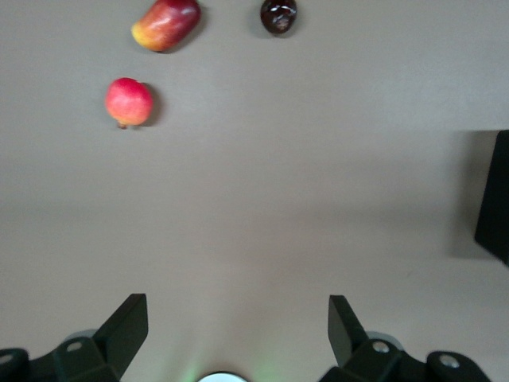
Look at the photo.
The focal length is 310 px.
How wide is the pomegranate, so I know how far to open the claw?
[A] 4 cm
[B] 8 cm
[C] 2 cm
Answer: B
Calculate the distance from the box at x=497, y=200 to the pomegranate at x=128, y=103.
[A] 130 cm
[B] 67 cm
Answer: B
Say the depth of the box.
[A] 55 cm
[B] 93 cm
Answer: A
